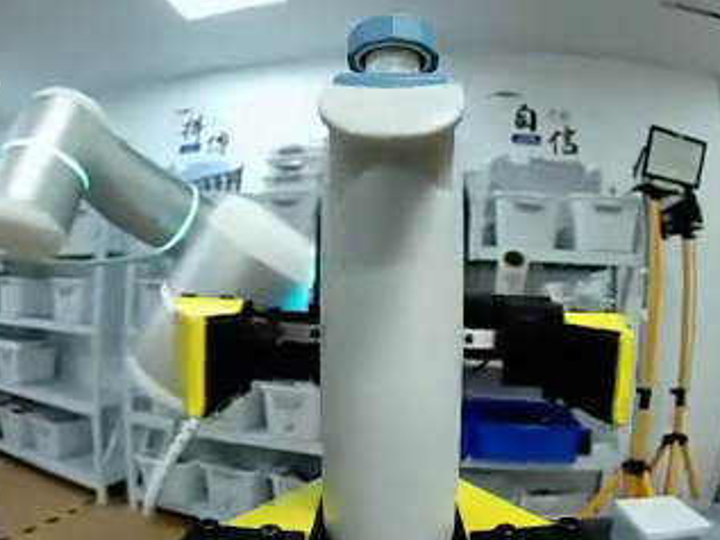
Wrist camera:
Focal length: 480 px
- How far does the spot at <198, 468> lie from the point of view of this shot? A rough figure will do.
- 205 centimeters.
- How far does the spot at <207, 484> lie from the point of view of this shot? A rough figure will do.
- 203 centimeters.
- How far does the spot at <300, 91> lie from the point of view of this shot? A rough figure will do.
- 271 centimeters.
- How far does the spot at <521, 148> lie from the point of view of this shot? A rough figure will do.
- 238 centimeters.
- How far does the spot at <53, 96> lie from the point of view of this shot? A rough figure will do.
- 44 centimeters.
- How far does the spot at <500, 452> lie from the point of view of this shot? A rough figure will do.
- 167 centimeters.
